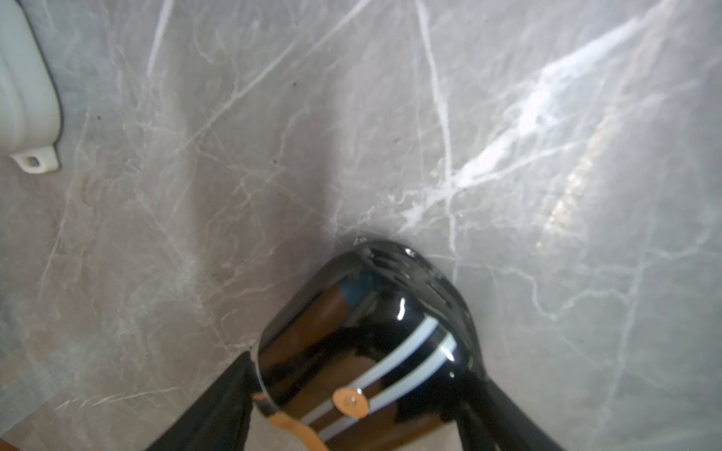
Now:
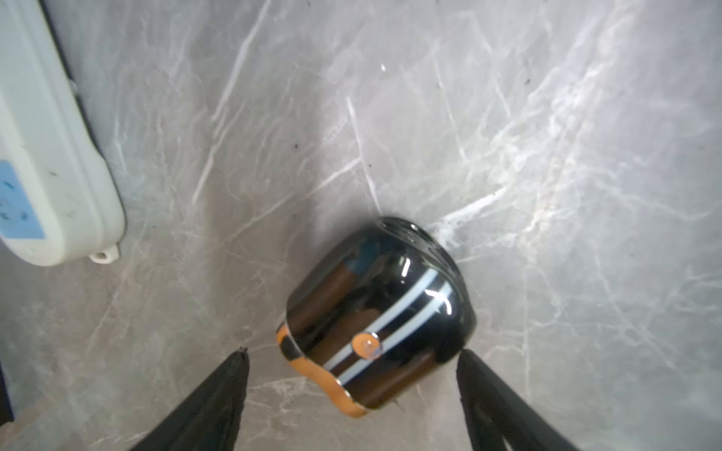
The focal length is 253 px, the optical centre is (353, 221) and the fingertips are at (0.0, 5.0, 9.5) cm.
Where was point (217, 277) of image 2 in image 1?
[187, 193]
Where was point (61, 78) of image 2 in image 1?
out of view
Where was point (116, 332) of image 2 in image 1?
[68, 273]
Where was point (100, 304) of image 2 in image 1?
[45, 236]
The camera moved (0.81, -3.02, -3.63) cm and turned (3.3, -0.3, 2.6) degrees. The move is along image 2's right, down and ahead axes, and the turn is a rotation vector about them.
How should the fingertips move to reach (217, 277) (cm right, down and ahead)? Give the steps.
In image 1: (187, 193)
Lens distortion: small
Without the rotation = (187, 193) rotated by (-3.3, 0.3, -2.6) degrees = (189, 215)
Shift in y = 215 - 277 = -62 px
Pixels from centre = 215 - 221 = -6 px
Depth = (focal length × move down - pixels from centre × move ahead) / shift = (253 × (-3.02) - (-6) × (-3.63)) / (-62) = (-764.06 - 21.78) / (-62) = -785.84 / (-62) = 12.7 cm
Right of the camera = (x - centre x) × depth / focal length = (217 - 353) × 12.7 / 253 = -6.8 cm
Down from the camera = (y - centre y) × depth / focal length = (277 - 221) × 12.7 / 253 = 2.8 cm
From the fingertips = (right, down, depth) - fingertips = (-6.8, 2.8, 12.7) - (0.0, 5.0, 9.5) = (-6.8, -2.2, 3.2) cm
Would closing now pinch that exact spot? no
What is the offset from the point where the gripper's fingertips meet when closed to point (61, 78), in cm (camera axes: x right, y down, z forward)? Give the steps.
In image 1: out of view, so can't triangulate
Depth ≈ 11.3 cm
Right of the camera ≈ -13.1 cm
Down from the camera ≈ -6.0 cm
From the fingertips = (right, down, depth) - fingertips = (-13.1, -6.0, 11.3) - (0.0, 5.0, 9.5) = (-13.1, -11.0, 1.8) cm
Would closing now pinch that exact spot? no
